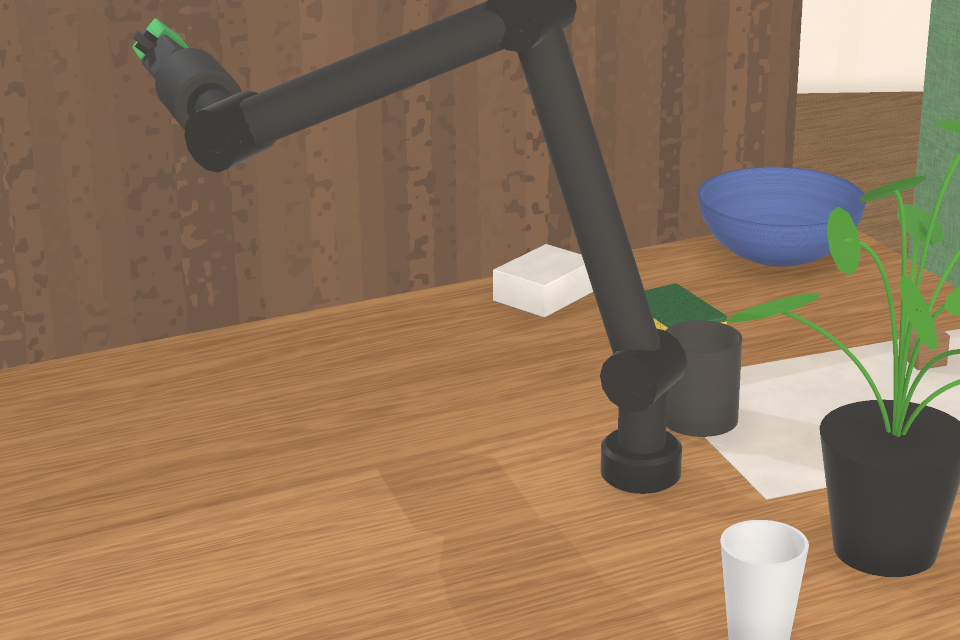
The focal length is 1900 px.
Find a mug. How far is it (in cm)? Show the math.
Pixel: (706, 379)
Edges: (703, 320), (703, 436)
Size in pixels = 436 - 320 = 116 px
Real size ≈ 11.6 cm
Distance = focal length · real size / size in pixels = 1900 · 11.6 / 116 = 190.0 cm
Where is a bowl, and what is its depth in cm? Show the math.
Pixel: (776, 207)
Edges: (703, 217), (861, 217)
Size in pixels = 861 - 703 = 158 px
Real size ≈ 17.9 cm
Distance = focal length · real size / size in pixels = 1900 · 17.9 / 158 = 215.3 cm
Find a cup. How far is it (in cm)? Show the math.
Pixel: (762, 578)
Edges: (724, 580), (801, 580)
Size in pixels = 801 - 724 = 77 px
Real size ≈ 5.9 cm
Distance = focal length · real size / size in pixels = 1900 · 5.9 / 77 = 145.6 cm
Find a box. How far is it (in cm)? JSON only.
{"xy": [542, 281], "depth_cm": 207.8}
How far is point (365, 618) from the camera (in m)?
1.552
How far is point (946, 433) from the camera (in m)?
1.592
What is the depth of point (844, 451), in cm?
156.6
